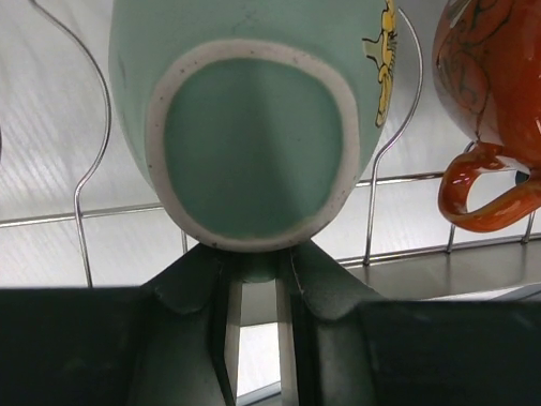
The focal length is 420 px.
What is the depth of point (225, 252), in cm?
9.9
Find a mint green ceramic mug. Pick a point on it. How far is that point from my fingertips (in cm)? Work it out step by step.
Where the fingertips would meet: at (258, 217), depth ~ 14.9 cm
Mint green ceramic mug: at (254, 31), depth ~ 7.2 cm
Ahead = object depth - fingertip depth = 7.2 - 14.9 = -7.7 cm
Right of the fingertips ~ -0.1 cm
Down from the fingertips ~ -4.2 cm
Distance = sqrt(ahead**2 + right**2 + down**2) = sqrt((-7.7)**2 + (-0.1)**2 + (-4.2)**2) = 8.8 cm
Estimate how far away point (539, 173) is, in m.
0.123
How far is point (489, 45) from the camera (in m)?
0.116
